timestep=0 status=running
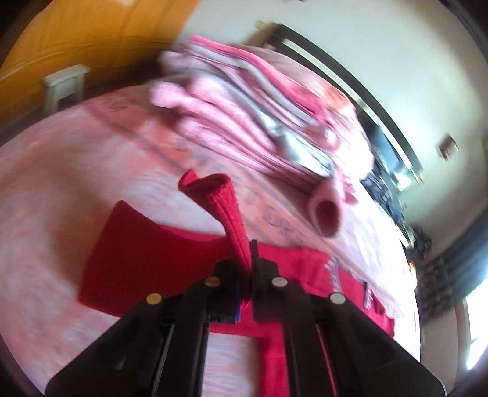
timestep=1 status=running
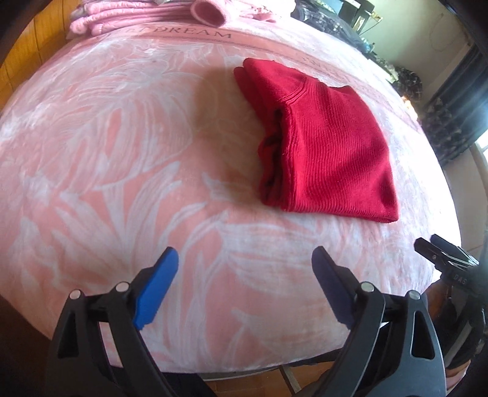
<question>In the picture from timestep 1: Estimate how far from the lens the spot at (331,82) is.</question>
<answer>0.351 m</answer>
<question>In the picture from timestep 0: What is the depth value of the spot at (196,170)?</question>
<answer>0.325 m</answer>
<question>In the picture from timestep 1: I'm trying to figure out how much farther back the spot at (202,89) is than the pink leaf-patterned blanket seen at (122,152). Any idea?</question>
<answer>0.060 m</answer>
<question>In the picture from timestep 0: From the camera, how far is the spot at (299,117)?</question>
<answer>0.349 m</answer>
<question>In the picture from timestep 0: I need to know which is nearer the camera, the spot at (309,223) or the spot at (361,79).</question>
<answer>the spot at (309,223)</answer>
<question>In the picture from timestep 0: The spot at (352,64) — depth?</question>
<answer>1.077 m</answer>
